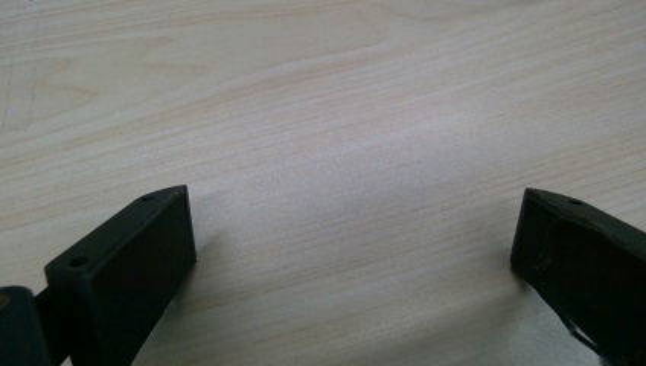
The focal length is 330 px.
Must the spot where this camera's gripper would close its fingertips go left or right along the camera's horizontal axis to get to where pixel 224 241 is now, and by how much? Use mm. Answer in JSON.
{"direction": "left", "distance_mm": 40}

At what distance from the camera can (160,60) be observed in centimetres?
13.5

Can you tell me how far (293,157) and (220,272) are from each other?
4.4 centimetres

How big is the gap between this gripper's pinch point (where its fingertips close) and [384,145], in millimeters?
24

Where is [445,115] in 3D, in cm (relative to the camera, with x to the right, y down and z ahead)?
(4.5, -2.5, 12.1)

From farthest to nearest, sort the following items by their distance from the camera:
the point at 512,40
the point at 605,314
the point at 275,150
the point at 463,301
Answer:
the point at 512,40 > the point at 275,150 > the point at 463,301 > the point at 605,314

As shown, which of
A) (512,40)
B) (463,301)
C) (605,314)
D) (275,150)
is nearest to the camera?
(605,314)

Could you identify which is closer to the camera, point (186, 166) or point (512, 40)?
point (186, 166)

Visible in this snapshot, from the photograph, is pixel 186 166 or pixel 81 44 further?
pixel 81 44

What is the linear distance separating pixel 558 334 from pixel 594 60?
11.1 cm

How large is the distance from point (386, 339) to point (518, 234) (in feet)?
0.147

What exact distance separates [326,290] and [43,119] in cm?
12.1

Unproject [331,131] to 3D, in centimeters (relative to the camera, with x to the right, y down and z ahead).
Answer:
(0.3, -1.8, 11.9)

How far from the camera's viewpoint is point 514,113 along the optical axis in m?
0.122

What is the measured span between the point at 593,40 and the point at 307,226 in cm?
14.4

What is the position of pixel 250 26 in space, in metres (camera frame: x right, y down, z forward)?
(-0.031, -0.068, 0.143)

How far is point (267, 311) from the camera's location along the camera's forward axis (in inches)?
3.68

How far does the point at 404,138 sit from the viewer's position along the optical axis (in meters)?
0.117

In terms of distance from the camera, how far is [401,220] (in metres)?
0.105

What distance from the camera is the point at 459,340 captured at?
0.091m

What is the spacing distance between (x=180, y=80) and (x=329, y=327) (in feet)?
0.349

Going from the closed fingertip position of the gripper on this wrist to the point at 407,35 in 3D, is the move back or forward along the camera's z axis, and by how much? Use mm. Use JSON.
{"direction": "forward", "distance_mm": 26}

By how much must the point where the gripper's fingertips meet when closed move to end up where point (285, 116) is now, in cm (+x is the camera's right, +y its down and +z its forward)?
(-2.3, -3.2, 0.8)

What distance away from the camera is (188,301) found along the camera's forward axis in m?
0.095

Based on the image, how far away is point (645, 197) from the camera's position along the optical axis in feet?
0.352

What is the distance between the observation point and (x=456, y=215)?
0.345 feet

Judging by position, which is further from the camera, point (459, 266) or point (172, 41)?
point (172, 41)
